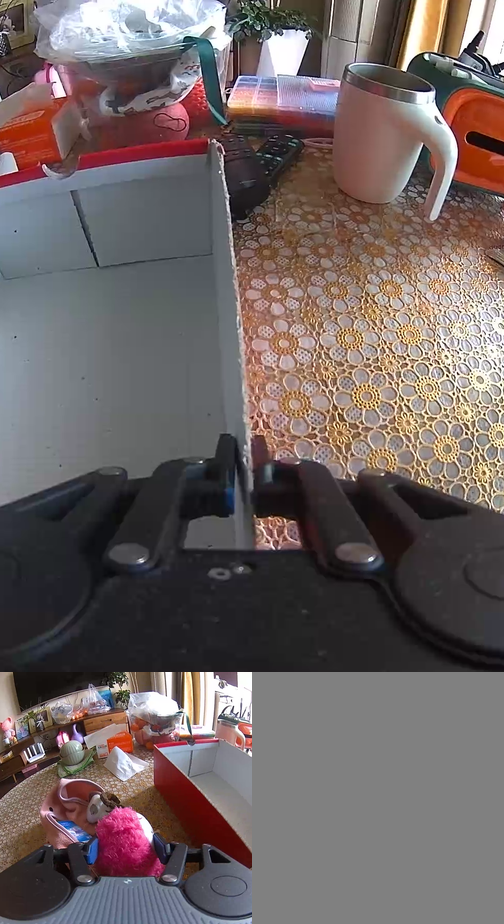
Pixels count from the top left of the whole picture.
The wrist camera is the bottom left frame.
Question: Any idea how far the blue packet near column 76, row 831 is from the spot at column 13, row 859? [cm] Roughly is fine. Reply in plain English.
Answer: Going straight from the blue packet near column 76, row 831 to the spot at column 13, row 859 covers 18 centimeters.

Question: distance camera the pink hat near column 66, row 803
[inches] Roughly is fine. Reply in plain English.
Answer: The camera is separated from the pink hat near column 66, row 803 by 11 inches.

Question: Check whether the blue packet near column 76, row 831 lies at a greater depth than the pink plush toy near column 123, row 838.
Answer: yes

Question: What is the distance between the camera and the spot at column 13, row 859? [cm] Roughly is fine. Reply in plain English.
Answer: From the viewpoint of this photo, the spot at column 13, row 859 is 23 centimeters away.

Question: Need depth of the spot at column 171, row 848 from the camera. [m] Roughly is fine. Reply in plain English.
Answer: The z-distance from the camera to the spot at column 171, row 848 is 0.09 meters.

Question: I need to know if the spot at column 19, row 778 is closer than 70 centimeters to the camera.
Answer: no

